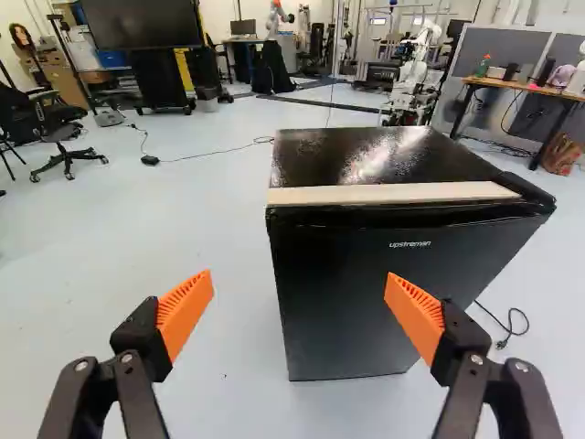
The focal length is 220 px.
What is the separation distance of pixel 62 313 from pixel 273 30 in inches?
254.17

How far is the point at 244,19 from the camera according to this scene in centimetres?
516.6

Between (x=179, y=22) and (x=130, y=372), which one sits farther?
(x=179, y=22)

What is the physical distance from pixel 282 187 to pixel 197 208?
149.2 centimetres

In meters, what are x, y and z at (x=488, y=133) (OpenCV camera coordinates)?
(2.401, -1.224, 2.747)

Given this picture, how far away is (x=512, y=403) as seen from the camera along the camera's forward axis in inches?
3.60

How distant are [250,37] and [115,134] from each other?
4.284m

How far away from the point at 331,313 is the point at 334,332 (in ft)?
0.338

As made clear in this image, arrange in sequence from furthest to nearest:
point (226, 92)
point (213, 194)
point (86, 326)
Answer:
point (226, 92) > point (213, 194) > point (86, 326)

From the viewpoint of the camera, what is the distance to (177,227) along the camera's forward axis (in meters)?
1.503

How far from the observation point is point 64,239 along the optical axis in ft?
4.577

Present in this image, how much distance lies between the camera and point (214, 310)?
3.407 feet

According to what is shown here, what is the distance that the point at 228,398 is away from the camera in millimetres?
776

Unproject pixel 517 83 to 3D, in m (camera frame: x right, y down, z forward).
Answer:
(2.193, -1.477, 2.117)

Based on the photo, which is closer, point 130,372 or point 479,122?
point 130,372

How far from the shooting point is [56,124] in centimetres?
172.5

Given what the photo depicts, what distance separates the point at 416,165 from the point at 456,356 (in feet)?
1.441

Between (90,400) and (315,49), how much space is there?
28.636 feet

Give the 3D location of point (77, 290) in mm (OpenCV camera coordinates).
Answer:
(-1157, 315, 1102)

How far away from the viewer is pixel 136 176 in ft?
6.704

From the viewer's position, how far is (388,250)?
0.379 meters

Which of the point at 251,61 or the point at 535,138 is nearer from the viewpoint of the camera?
the point at 535,138

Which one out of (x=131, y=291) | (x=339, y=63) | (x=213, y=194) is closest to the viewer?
(x=131, y=291)
